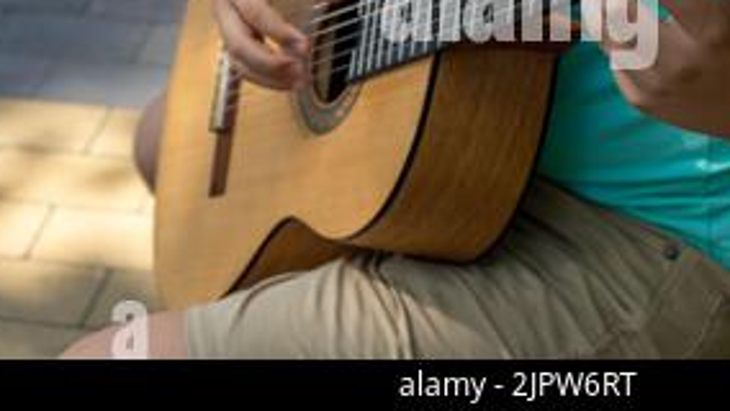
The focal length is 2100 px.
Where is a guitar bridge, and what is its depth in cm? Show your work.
Position in the image: (224, 96)
Edges: (219, 132), (224, 52)
Size in pixels = √((224 − 219)² + (132 − 52)²) = 80 px
True size ≈ 8.3 cm
Distance = focal length × true size / size in pixels = 2100 × 8.3 / 80 = 217.9 cm
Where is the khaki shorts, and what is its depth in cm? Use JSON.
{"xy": [515, 299], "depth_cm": 183.5}
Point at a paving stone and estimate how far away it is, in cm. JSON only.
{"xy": [62, 181], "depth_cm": 263.1}
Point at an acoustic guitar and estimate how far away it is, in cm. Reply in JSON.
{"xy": [487, 104], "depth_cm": 179.1}
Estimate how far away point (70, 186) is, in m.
2.624
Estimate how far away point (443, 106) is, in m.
1.796
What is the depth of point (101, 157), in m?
2.680
